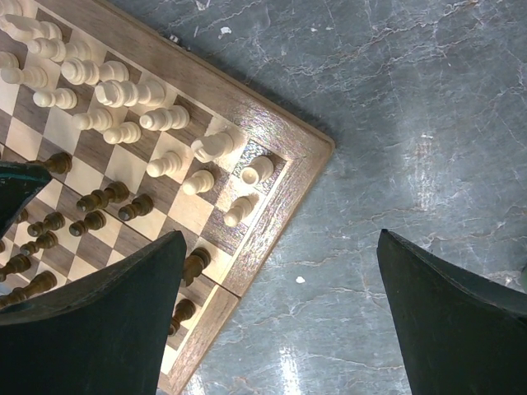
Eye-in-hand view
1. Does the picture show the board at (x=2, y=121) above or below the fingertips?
The board at (x=2, y=121) appears above the fingertips in the picture.
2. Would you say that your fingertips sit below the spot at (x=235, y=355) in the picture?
No.
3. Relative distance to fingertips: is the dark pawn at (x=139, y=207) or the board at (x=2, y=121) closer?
It's the dark pawn that's closer.
